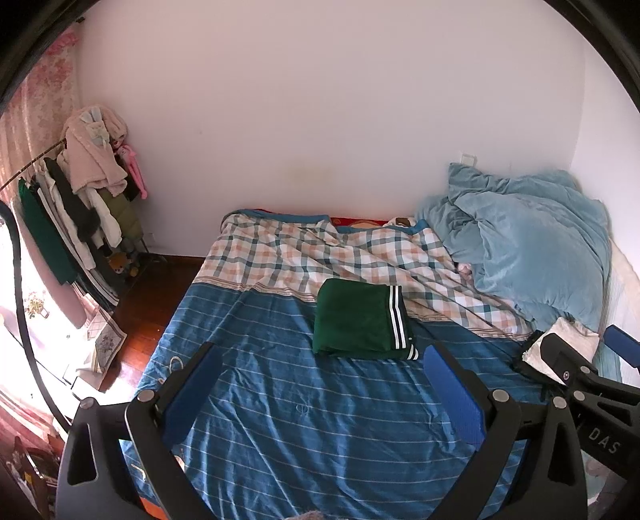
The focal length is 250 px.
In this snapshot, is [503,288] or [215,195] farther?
[215,195]

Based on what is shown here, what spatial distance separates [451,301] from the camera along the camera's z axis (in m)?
0.73

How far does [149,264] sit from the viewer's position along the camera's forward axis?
5.016ft

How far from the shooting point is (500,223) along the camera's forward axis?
0.65 metres

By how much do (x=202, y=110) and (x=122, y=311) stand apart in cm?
132.3

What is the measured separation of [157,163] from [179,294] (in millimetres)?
805

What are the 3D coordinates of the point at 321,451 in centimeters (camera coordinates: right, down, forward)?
(-0.2, 42.9, 46.0)

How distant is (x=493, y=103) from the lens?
63.4cm

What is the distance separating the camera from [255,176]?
1.10 metres

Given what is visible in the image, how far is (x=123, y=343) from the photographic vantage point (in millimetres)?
1048

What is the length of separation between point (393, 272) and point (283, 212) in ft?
2.17

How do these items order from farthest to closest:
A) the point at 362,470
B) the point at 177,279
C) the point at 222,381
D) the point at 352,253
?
the point at 177,279, the point at 352,253, the point at 222,381, the point at 362,470

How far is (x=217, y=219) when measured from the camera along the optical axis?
1.31m

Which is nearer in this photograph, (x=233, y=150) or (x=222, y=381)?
(x=222, y=381)

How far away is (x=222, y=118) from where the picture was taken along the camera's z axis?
2.933 feet

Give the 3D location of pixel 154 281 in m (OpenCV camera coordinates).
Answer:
(-1.156, 0.085, 1.405)

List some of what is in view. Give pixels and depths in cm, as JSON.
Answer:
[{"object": "striped blue quilt", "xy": [320, 432], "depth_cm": 50.1}]

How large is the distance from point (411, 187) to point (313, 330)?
2.473ft
